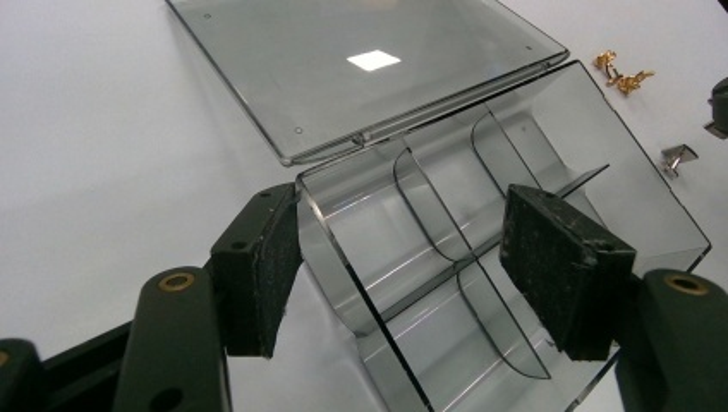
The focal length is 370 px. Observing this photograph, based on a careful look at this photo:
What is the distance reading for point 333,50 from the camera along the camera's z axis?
21.0cm

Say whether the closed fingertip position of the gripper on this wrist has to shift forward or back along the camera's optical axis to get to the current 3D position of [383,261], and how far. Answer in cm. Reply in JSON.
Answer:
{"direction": "forward", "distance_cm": 6.3}

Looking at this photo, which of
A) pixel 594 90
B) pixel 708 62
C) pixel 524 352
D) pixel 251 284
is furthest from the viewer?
pixel 708 62

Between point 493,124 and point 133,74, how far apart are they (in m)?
0.195

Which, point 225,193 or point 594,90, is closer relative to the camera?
point 225,193

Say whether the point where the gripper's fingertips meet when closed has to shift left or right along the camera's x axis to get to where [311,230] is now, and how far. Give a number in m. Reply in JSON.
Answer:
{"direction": "left", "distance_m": 0.029}

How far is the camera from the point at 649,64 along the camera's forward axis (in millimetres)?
319

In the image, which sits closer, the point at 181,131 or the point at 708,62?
the point at 181,131

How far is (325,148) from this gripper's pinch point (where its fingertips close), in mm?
44

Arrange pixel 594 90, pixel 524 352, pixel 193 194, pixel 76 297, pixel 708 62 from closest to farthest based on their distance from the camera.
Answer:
pixel 76 297 < pixel 193 194 < pixel 524 352 < pixel 594 90 < pixel 708 62

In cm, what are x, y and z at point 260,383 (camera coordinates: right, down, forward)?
(-4.0, 6.8, 14.3)

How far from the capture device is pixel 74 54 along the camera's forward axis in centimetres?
16.3

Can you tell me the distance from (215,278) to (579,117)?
0.225 m

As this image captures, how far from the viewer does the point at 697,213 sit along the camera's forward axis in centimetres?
27.2

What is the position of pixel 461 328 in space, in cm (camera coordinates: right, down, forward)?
(4.6, 5.8, 17.7)

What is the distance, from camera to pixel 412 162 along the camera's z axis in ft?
0.646

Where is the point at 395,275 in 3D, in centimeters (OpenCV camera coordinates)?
(1.5, 3.2, 17.5)

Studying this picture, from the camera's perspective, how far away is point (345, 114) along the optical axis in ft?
0.649

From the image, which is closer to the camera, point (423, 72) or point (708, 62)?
point (423, 72)

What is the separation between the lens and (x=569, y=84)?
0.712 ft

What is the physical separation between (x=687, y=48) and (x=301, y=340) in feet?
1.426

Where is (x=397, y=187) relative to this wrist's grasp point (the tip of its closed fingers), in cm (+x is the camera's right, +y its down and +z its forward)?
(0.7, -1.1, 7.9)

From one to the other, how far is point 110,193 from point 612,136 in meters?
0.251

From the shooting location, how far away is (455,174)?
0.207 m

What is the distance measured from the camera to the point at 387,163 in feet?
0.617

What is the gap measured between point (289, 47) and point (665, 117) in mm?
302

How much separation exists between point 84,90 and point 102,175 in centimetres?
4.1
